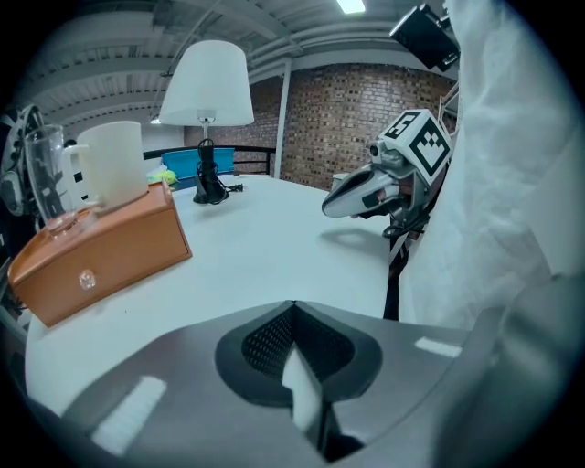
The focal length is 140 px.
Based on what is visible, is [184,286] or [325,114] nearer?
[184,286]

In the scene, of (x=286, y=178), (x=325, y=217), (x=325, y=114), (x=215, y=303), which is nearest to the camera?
(x=215, y=303)

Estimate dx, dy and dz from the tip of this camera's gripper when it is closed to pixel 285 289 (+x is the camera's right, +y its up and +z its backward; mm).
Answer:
(-15, -3, -21)

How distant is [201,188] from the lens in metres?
0.276

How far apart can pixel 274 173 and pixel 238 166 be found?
0.964 m

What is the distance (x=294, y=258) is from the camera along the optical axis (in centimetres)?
17.3

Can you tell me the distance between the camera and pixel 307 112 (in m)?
1.746

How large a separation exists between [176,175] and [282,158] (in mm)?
2057

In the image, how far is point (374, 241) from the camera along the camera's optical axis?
0.737ft

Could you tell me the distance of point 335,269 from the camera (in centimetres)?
16.1

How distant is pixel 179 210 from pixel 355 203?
0.350 m

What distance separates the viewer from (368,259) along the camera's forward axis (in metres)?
0.182

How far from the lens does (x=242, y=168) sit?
2.659 metres

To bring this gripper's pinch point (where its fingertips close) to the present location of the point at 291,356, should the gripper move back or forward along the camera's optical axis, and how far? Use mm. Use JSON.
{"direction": "back", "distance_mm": 25}

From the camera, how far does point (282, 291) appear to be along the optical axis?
0.129 m

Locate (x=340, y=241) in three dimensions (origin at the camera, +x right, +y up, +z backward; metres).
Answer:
(0.077, -0.015, -0.215)

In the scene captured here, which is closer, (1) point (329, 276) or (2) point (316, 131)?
(1) point (329, 276)

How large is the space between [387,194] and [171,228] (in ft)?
0.835

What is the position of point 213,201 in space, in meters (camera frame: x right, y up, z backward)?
(-0.195, 0.077, -0.308)

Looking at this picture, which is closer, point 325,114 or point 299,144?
point 325,114

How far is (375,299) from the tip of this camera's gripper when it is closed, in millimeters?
82

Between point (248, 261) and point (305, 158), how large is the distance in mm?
2302

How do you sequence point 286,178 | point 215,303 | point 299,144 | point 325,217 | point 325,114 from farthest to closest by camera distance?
point 286,178 > point 299,144 > point 325,114 > point 325,217 > point 215,303

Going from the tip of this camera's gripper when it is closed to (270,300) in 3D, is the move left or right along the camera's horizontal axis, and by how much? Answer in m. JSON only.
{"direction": "left", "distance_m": 0.029}

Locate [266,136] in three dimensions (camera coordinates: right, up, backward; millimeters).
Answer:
(-502, 1835, -2298)

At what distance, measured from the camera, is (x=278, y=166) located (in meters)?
2.323

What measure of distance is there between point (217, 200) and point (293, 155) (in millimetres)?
2234
